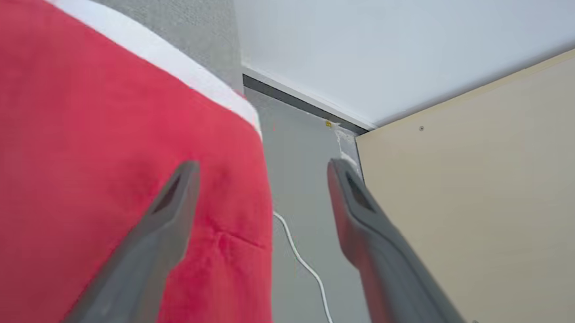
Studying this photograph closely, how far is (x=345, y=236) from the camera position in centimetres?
8.8

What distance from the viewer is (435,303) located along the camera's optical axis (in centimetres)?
6.2

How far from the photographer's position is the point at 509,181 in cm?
75.1

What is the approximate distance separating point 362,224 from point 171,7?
0.674 feet

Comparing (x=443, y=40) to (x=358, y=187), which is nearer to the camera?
(x=358, y=187)

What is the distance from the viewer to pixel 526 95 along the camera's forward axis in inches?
29.76

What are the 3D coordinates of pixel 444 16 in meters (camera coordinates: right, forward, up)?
(0.292, 0.598, 0.269)

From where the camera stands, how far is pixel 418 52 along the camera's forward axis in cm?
68.1

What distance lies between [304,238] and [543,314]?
0.51 meters

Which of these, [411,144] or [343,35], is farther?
[411,144]

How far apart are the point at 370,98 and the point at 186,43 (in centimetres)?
68.5

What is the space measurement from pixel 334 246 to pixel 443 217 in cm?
29.9

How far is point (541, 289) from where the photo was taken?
0.66m

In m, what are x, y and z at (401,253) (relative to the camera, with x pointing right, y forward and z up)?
(0.026, 0.073, -0.021)

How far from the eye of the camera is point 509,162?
75.8cm

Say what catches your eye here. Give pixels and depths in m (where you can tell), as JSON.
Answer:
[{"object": "beige board", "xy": [542, 194], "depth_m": 0.703}, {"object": "garment", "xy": [51, 163]}, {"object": "white cable", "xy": [313, 273]}]

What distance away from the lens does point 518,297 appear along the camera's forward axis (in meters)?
0.69

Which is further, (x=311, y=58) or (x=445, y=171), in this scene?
(x=445, y=171)
